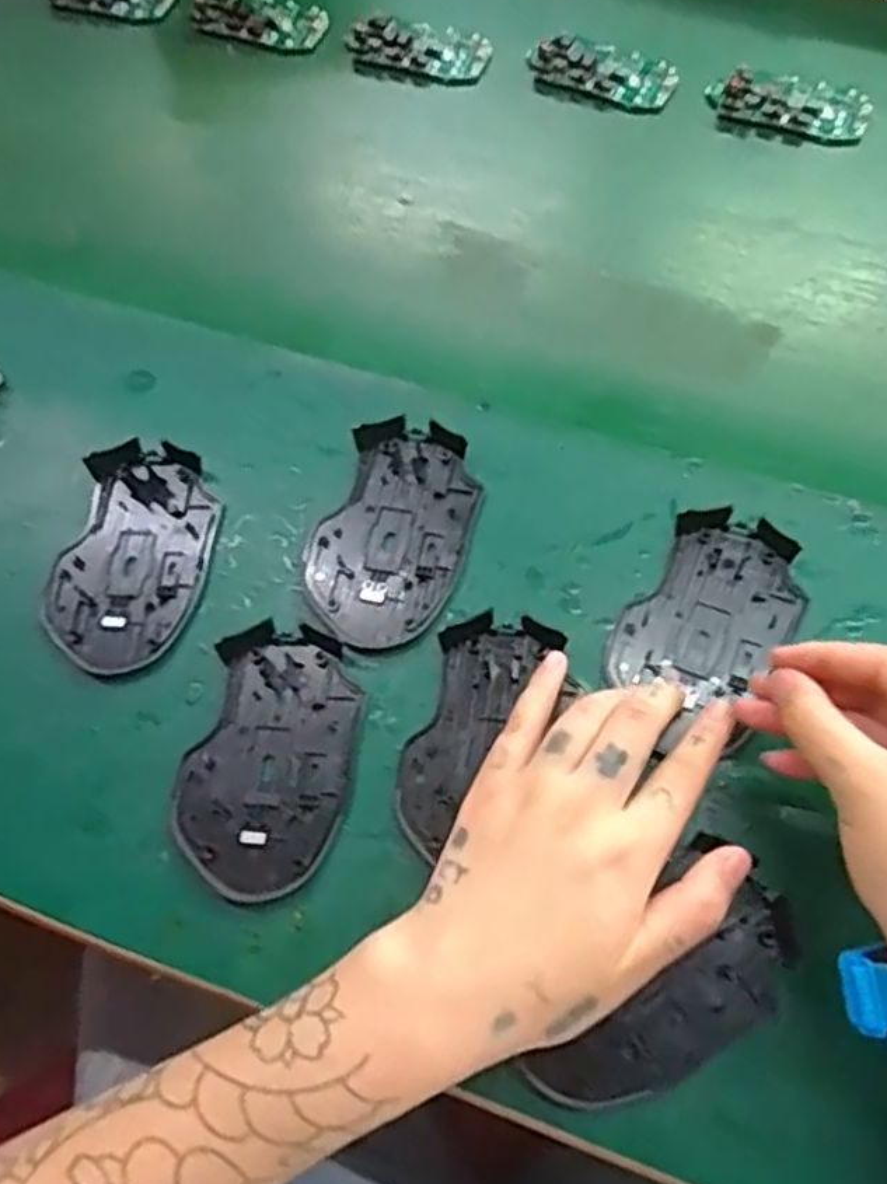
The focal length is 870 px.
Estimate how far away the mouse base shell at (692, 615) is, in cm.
39.3
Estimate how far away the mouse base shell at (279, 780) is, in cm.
38.0
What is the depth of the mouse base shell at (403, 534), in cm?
41.8
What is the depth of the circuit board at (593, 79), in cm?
56.0
